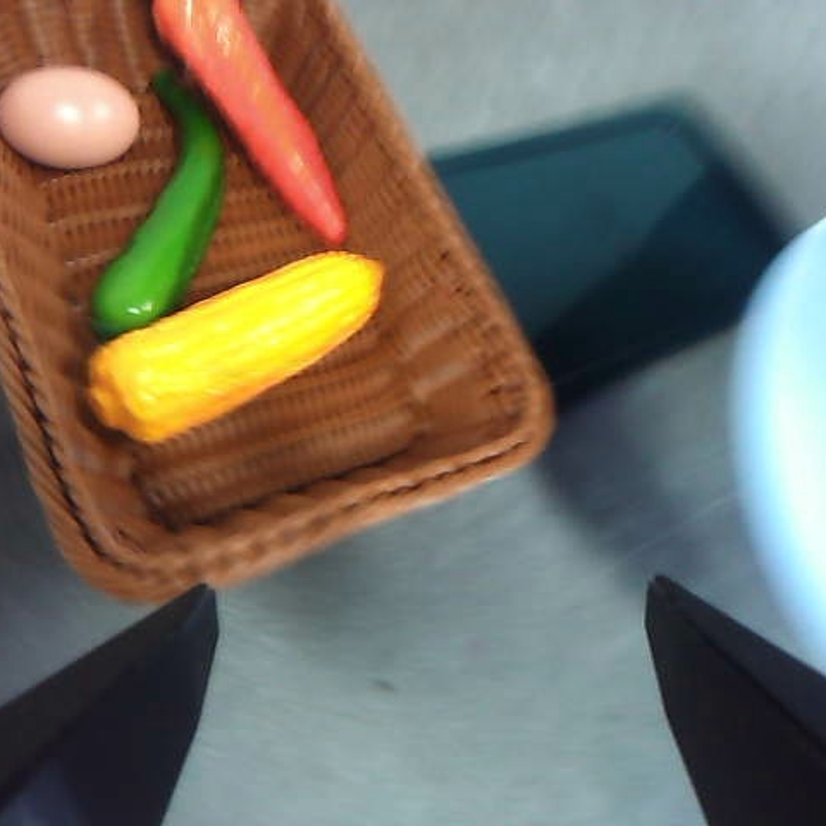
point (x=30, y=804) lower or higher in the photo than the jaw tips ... Lower.
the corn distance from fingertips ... 21.0 cm.
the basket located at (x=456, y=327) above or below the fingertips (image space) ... Above.
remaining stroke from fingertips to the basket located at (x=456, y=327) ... 24.2 cm.
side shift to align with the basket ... 0.9 cm to the right.
